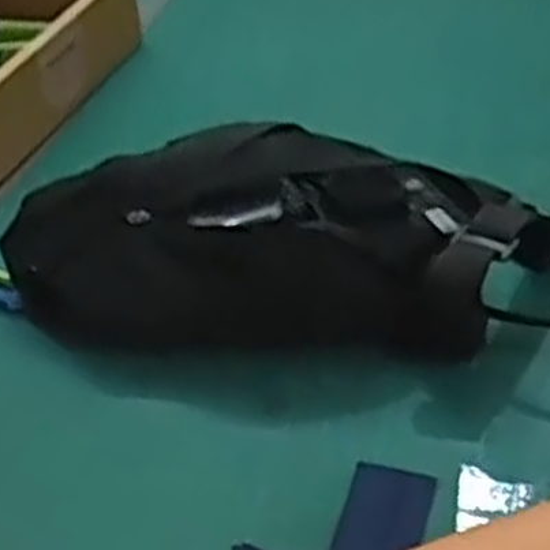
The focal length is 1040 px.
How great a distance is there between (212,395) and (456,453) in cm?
13.2

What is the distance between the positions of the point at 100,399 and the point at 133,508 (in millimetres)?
83

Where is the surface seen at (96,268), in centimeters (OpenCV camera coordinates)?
(-10.0, -0.3, 58.5)

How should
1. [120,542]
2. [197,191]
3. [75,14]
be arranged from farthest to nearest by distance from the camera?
[75,14], [197,191], [120,542]

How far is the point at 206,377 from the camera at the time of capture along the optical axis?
0.558 m

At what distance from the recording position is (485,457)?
50.5cm

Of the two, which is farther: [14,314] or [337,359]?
[14,314]

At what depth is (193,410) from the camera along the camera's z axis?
54.4 cm

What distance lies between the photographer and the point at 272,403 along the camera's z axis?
1.770ft

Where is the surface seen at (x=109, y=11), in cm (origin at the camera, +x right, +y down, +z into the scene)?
(-13.1, -20.8, 85.5)

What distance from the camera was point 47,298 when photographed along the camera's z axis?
60.2 centimetres

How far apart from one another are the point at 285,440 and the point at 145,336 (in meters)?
0.107

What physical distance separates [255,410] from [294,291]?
65 mm

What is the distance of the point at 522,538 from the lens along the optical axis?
0.327m

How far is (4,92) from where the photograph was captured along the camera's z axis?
729 millimetres

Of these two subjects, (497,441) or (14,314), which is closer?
(497,441)

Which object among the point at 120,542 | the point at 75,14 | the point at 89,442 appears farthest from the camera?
the point at 75,14

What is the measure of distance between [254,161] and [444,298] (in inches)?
5.37

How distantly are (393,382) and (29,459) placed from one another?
0.637 feet

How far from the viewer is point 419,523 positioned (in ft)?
1.591

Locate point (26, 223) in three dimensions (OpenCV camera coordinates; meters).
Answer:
(-0.145, -0.030, 0.616)

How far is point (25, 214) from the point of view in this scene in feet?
2.029

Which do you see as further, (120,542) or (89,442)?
(89,442)
